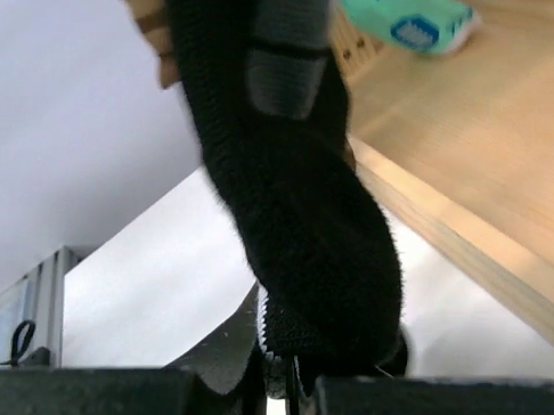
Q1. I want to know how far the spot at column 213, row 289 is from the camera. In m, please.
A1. 0.42

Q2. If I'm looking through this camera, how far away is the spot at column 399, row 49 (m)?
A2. 0.52

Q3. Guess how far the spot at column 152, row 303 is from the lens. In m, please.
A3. 0.45

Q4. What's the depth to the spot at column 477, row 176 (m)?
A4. 0.33

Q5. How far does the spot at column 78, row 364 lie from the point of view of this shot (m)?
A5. 0.45

